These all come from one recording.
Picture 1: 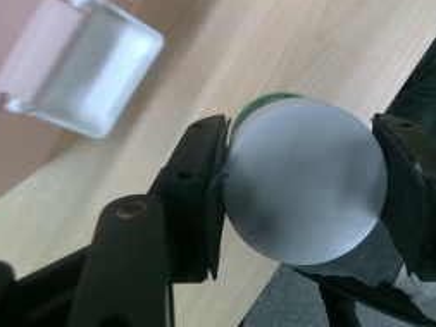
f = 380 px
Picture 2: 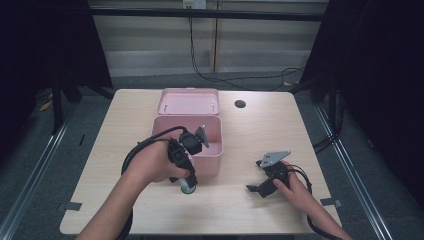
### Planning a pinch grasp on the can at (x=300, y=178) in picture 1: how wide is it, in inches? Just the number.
1.6

